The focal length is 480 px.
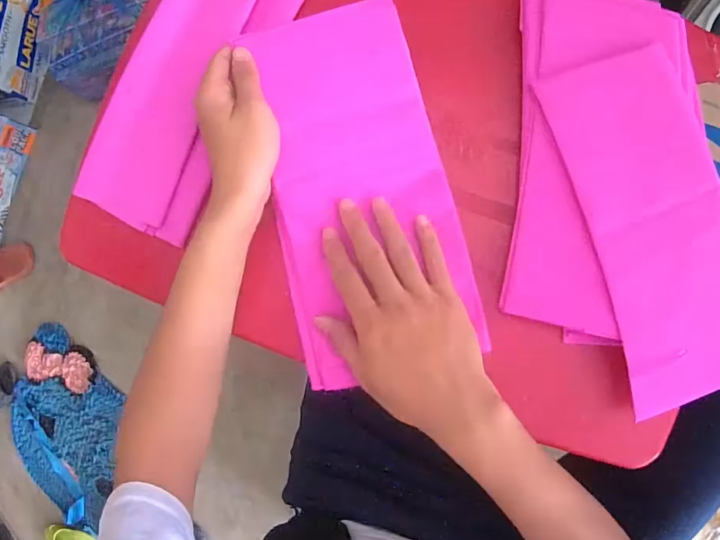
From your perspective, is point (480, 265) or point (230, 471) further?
point (230, 471)

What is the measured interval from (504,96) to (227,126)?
23.4cm

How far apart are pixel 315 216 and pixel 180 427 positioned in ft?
0.663

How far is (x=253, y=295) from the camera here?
0.392 meters

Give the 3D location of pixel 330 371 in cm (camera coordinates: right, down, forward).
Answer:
(-2.4, 8.1, 37.9)

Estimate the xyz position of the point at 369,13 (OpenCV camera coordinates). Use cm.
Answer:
(1.1, -20.6, 34.6)

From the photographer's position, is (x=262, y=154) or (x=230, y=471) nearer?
(x=262, y=154)

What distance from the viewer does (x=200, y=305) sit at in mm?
345

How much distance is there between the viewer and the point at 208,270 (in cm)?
34.3

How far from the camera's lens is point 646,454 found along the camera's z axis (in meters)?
0.339

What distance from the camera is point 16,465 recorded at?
3.030ft

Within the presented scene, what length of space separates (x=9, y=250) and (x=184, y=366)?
941 millimetres

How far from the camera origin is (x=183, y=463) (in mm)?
356

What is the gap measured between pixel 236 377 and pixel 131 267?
49.8cm

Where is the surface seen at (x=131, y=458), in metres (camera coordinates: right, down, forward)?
(-0.186, 0.153, 0.338)

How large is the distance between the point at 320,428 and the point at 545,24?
19.19 inches

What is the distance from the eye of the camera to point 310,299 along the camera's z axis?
0.385 meters

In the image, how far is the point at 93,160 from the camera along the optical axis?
0.409 m

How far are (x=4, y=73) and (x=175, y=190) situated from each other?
3.042 ft

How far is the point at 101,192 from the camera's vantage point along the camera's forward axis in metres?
0.408
